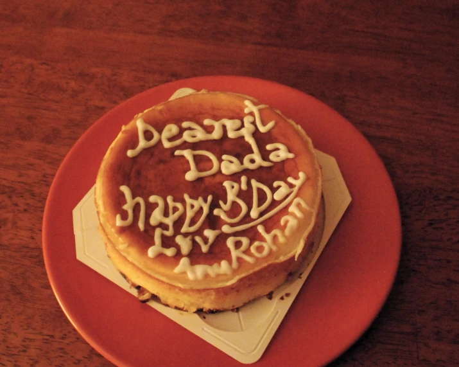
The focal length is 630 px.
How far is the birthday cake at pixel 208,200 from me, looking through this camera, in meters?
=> 0.44 meters
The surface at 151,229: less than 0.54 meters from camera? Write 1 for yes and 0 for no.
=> 1
